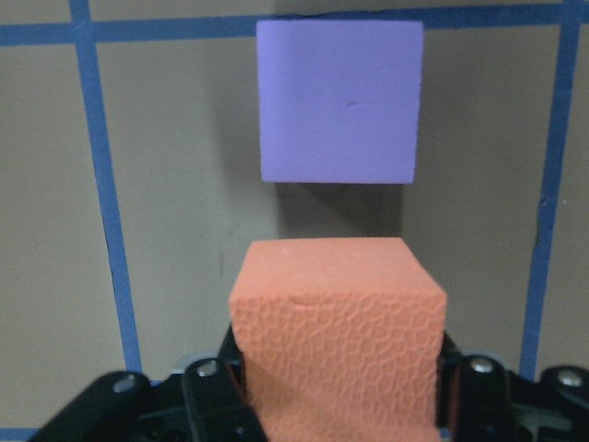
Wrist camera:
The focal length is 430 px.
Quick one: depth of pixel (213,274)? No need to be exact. 9 in
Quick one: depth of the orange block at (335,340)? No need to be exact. 5 in
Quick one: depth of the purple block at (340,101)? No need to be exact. 6 in
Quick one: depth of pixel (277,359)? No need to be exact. 5 in
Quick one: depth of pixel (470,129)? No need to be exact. 8 in
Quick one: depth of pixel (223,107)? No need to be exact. 9 in
